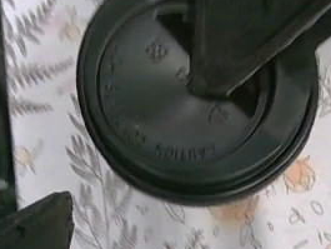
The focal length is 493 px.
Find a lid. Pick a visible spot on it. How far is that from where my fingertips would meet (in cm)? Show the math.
Where the fingertips would meet: at (210, 204), depth: about 14.9 cm
Lid: at (142, 104), depth: about 16.7 cm
Forward = object depth - fingertip depth = 16.7 - 14.9 = 1.8 cm
Right of the fingertips: about -2.3 cm
Down from the fingertips: about -3.1 cm
Total distance = sqrt(forward^2 + right^2 + down^2) = sqrt(1.8^2 + (-2.3)^2 + (-3.1)^2) = 4.3 cm
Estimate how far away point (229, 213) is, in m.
0.269
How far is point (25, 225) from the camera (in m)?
0.113
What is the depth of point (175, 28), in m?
0.169
